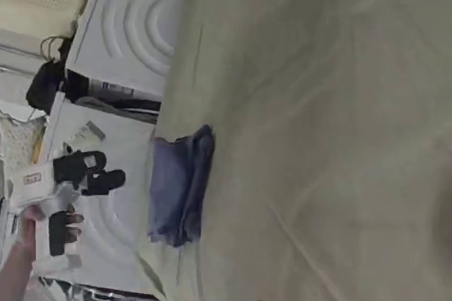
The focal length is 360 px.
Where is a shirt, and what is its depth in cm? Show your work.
Pixel: (181, 183)
Edge pixels: (174, 247), (185, 136)
Apparent size = √((185 − 174)² + (247 − 136)²) = 112 px
Physical size ≈ 16.1 cm
Distance = focal length × physical size / apparent size = 360 × 16.1 / 112 = 51.8 cm
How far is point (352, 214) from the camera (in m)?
0.210
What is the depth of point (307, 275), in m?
0.234
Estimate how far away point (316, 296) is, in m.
0.220
